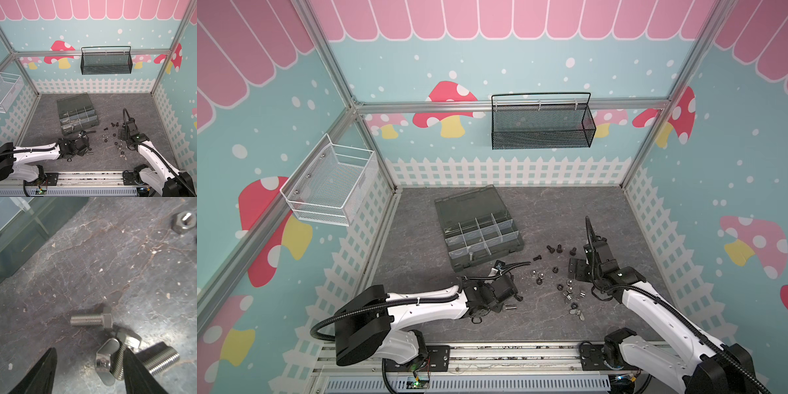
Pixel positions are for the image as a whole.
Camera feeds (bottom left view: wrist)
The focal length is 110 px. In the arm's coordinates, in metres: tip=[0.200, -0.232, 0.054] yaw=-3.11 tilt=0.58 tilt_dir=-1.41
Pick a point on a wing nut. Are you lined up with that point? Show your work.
Wing nut: at (106, 360)
Where the gripper would land: (90, 338)
Error right in the picture ≈ 0.017 m
Error up in the picture ≈ -0.017 m
Picture right, in the arm's axes = (cos(yaw), sin(yaw)) = (cos(-3.11), sin(-3.11)) = (-1.000, -0.032)
Picture up, in the arm's axes = (-sin(yaw), cos(yaw)) = (0.032, -1.000)
Move = error right · picture right + error up · picture up = 0.017 · (-1.000, -0.032) + (-0.017) · (0.032, -1.000) = (-0.018, 0.016) m
Target = tip + move = (0.200, -0.232) + (-0.018, 0.016) = (0.182, -0.216) m
Length of the move = √((-0.018)² + 0.016²) = 0.024 m
Lined up (within 0.02 m)? 0.024 ≥ 0.02, so no
